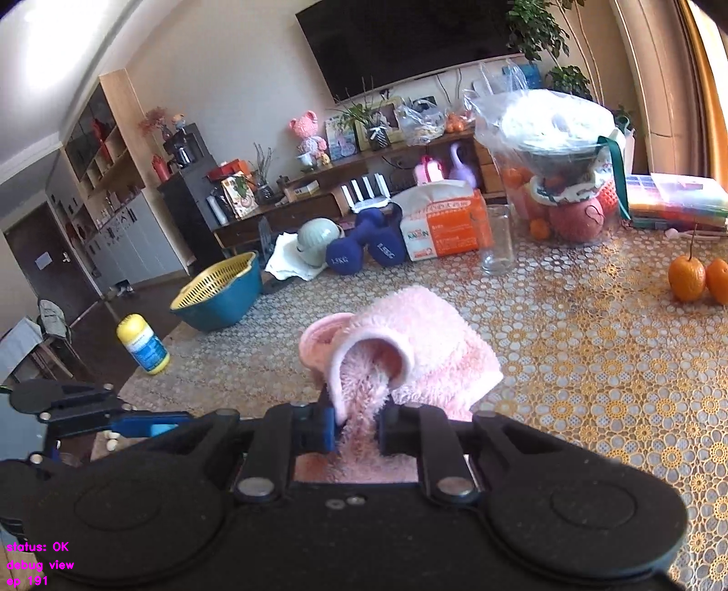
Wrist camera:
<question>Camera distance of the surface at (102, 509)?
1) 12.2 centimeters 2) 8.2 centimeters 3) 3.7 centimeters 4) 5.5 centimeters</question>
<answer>3)</answer>
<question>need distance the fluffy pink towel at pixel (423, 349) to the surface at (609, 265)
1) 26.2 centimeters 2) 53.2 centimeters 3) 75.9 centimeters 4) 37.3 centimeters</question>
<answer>4)</answer>
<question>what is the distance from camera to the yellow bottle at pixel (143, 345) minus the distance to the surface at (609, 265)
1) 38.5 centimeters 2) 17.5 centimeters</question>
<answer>2)</answer>
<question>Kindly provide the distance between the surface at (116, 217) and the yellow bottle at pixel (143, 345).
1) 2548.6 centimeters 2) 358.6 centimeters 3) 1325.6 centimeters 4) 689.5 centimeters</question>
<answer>2)</answer>
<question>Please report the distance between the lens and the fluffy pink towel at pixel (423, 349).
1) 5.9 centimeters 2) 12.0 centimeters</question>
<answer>2)</answer>
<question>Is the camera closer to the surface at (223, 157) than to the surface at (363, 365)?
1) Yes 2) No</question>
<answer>2)</answer>
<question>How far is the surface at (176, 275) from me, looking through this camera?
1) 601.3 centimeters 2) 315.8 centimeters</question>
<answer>2)</answer>
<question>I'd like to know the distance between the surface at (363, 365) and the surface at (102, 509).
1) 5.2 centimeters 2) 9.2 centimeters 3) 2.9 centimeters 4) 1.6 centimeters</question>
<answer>2)</answer>
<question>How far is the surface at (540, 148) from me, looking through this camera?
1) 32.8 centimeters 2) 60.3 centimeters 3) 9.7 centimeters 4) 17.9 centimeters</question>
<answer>1)</answer>
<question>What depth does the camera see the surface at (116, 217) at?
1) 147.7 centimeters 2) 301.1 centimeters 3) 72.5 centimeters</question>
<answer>2)</answer>
